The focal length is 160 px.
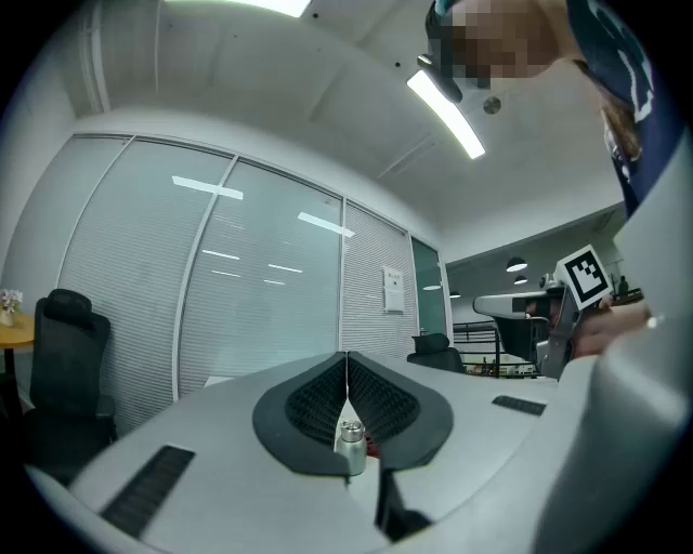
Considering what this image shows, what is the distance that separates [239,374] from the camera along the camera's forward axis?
2.680 ft

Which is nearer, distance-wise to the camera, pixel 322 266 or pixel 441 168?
pixel 322 266

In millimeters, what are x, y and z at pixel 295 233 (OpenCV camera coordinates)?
(-411, -344, 1273)

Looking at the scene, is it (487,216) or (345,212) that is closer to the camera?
(345,212)

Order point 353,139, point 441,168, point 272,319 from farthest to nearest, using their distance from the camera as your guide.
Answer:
point 441,168
point 353,139
point 272,319

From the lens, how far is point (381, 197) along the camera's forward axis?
2087 mm

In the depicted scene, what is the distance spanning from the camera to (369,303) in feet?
5.033

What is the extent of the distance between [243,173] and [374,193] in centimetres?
154.8

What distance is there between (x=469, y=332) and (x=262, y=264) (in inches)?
152.24

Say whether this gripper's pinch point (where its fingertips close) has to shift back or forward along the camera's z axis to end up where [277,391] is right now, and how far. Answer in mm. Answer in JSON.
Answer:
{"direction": "back", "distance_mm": 47}

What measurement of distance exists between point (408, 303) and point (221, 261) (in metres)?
1.881

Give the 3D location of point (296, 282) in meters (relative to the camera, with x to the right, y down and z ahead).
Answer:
(-0.368, 0.056, 1.183)

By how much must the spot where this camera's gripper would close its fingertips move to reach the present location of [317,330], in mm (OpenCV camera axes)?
(-218, 364, 1077)

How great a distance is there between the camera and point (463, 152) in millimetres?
1782

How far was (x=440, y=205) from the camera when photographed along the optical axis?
2.884 metres

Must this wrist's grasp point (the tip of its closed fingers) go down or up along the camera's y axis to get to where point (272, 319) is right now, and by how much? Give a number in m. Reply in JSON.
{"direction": "down", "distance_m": 0.246}

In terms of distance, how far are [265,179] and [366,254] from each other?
46.86 inches

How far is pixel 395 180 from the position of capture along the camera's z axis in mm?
2445

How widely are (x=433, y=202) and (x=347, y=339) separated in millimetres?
3175

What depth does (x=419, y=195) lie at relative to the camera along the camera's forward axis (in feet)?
9.070

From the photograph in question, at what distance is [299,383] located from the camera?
0.229ft

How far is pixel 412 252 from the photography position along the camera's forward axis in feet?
6.988

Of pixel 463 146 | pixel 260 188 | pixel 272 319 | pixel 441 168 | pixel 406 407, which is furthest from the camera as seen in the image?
pixel 441 168

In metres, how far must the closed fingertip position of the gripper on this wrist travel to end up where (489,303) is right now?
0.204

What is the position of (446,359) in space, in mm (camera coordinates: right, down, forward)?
(781, 656, 1069)

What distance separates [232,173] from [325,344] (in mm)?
1575
